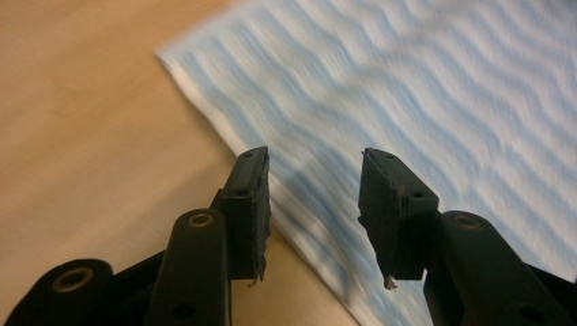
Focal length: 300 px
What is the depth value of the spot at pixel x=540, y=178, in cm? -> 16.4 cm.
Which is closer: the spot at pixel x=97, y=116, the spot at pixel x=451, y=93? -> The spot at pixel x=97, y=116.
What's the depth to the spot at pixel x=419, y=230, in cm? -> 7.7 cm.
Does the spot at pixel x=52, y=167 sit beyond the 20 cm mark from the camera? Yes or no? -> No.
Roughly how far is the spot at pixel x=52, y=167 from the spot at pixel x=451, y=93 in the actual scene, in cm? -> 21.4 cm.
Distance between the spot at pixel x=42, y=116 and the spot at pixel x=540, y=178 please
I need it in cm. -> 26.4 cm.
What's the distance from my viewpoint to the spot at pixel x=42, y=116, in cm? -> 14.3 cm.
